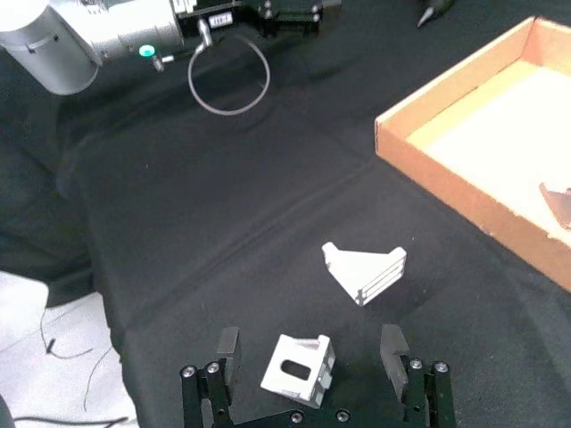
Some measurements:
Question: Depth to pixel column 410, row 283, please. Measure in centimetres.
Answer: 24.9 centimeters, roughly.

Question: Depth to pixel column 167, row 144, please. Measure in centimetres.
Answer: 39.1 centimeters, roughly.

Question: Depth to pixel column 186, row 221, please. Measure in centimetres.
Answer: 32.3 centimeters, roughly.

